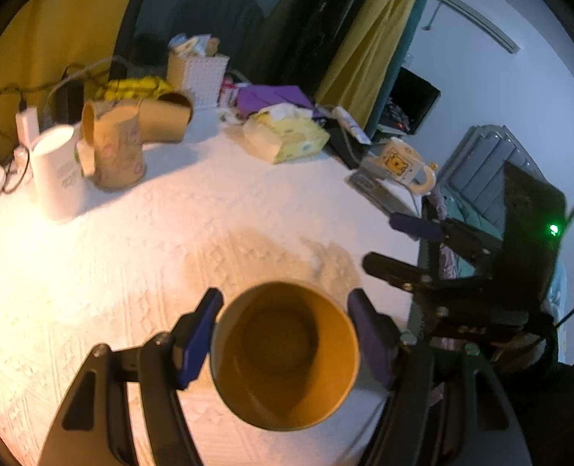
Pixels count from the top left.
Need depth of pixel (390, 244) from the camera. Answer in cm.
Looks like 32.5 centimeters.
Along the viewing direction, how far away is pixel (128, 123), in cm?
Its depth is about 17.4 centimeters.
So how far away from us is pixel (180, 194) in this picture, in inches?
About 9.6 inches from the camera.
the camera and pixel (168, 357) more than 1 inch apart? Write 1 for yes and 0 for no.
1
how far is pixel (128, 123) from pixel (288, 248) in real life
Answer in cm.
21.9 centimeters
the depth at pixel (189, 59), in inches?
11.6 inches or so.
